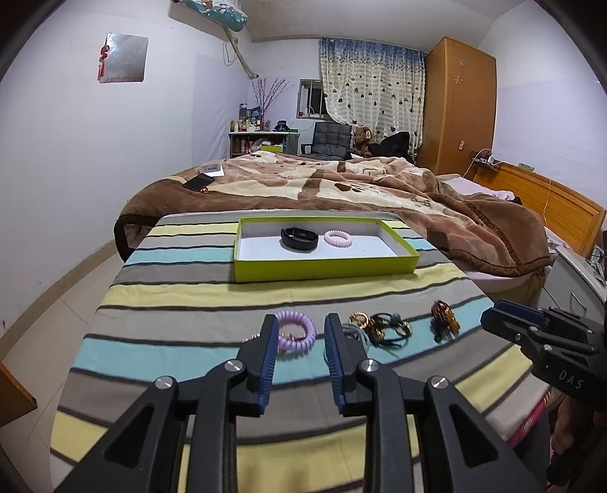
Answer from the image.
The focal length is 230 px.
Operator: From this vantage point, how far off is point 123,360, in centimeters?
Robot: It's 16.8 centimeters away.
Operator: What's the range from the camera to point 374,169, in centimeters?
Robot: 137.5 centimeters or so.
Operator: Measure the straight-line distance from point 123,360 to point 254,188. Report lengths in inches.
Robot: That's roughly 32.9 inches.
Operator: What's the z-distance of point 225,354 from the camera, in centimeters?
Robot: Approximately 20.2 centimeters.
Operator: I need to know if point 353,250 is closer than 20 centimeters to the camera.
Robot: No.
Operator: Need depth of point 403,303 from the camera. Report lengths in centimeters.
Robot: About 28.5 centimeters from the camera.
